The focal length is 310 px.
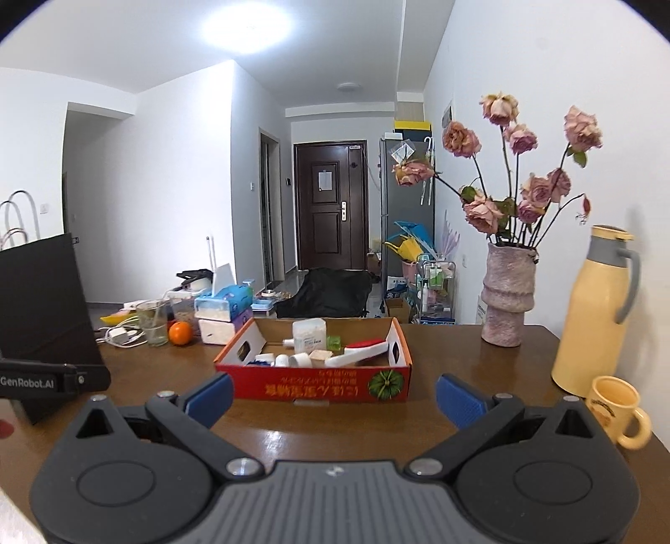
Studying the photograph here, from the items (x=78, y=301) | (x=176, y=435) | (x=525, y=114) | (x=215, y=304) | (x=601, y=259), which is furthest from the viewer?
(x=525, y=114)

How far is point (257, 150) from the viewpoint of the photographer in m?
3.36

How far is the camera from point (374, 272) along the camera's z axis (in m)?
4.56

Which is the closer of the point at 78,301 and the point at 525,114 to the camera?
the point at 78,301

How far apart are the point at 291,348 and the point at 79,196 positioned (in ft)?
14.33

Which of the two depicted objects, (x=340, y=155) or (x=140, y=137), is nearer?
(x=140, y=137)

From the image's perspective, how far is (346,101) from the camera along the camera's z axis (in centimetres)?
394.7

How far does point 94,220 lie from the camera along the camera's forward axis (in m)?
3.06

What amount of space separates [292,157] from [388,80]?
2.08m

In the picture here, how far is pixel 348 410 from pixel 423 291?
74.84 inches

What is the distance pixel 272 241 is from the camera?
4238mm

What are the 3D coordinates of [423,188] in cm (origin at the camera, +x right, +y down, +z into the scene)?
(89.7, -117.9, 299.9)

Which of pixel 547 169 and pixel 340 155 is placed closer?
pixel 547 169

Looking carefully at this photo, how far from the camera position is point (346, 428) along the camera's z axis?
44.4 centimetres

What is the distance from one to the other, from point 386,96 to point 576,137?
423.1cm

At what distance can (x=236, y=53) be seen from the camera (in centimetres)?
224.1

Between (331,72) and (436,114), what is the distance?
1420mm

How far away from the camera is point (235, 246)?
9.817 ft

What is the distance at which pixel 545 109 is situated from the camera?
71.8 centimetres

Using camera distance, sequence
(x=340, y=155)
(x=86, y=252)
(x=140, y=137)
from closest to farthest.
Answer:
1. (x=140, y=137)
2. (x=86, y=252)
3. (x=340, y=155)

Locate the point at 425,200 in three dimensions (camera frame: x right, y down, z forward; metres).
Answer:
(0.921, -1.060, 3.034)

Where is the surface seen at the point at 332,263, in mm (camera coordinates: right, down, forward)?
(-64, -642, 5151)

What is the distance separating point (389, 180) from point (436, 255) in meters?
1.13
